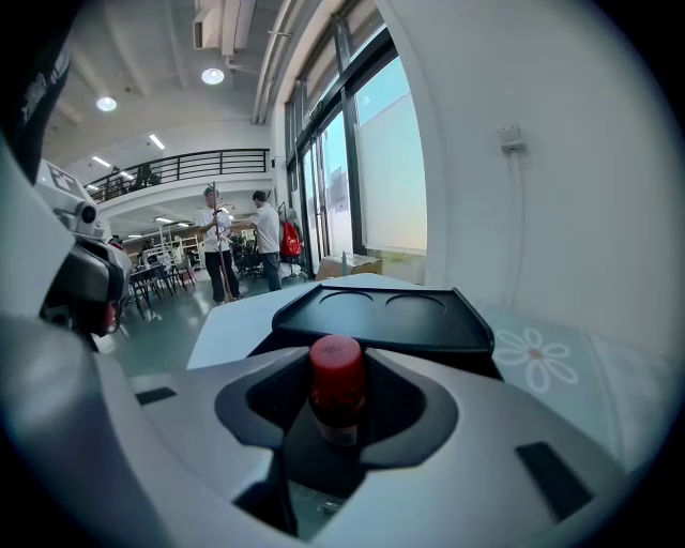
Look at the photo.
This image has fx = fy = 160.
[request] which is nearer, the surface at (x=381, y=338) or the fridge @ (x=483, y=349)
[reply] Not in frame.
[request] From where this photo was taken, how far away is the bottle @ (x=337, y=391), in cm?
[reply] 7.9
